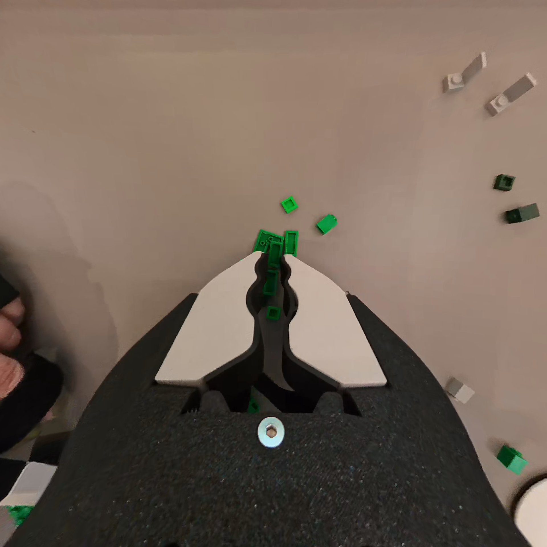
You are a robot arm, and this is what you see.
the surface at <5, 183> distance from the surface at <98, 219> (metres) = 0.069
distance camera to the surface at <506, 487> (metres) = 0.147
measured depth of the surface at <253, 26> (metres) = 0.139
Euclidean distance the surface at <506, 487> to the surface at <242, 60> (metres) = 0.317
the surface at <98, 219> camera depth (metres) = 0.152
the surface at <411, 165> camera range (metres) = 0.139
